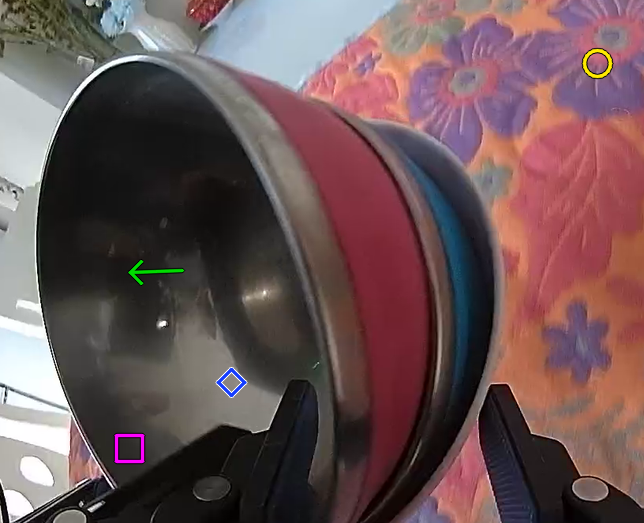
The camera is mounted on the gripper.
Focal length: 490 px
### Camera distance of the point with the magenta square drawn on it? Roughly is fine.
143 mm

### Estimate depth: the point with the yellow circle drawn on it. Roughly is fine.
206 mm

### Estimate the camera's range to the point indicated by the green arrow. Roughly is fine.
154 mm

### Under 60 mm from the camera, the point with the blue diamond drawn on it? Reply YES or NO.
NO

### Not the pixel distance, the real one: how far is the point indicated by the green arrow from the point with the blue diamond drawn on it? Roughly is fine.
49 mm

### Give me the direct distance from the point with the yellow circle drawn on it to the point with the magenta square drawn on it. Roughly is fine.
268 mm

